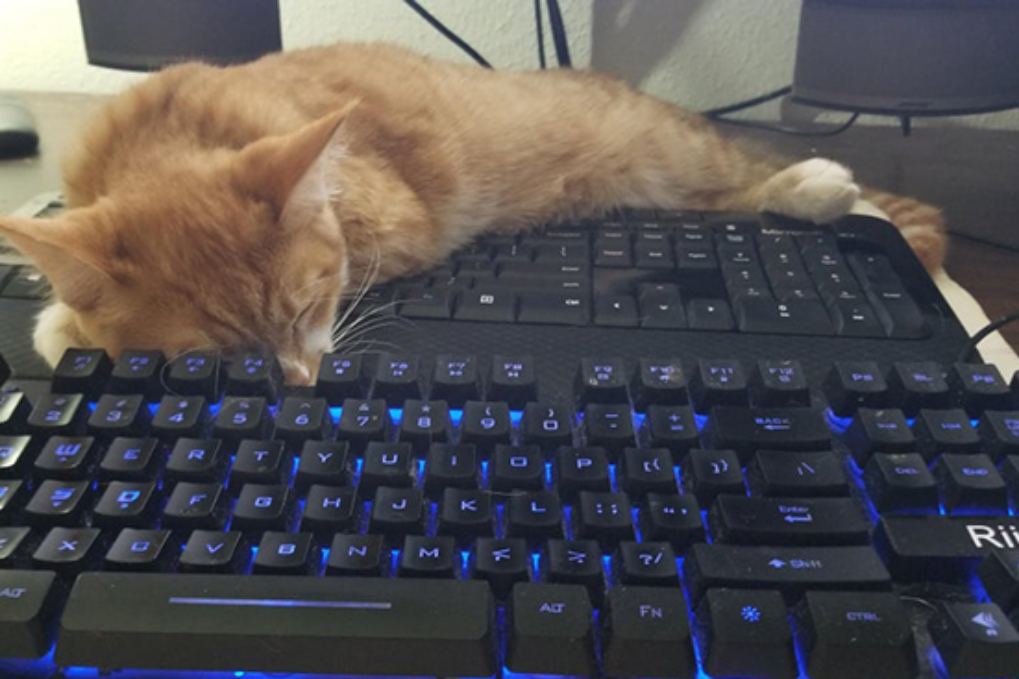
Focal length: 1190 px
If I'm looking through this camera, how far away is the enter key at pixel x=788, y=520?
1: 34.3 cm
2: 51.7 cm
1: 34.3 cm
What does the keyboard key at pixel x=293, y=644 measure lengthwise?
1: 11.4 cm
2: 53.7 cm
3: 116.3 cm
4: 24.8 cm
1: 11.4 cm
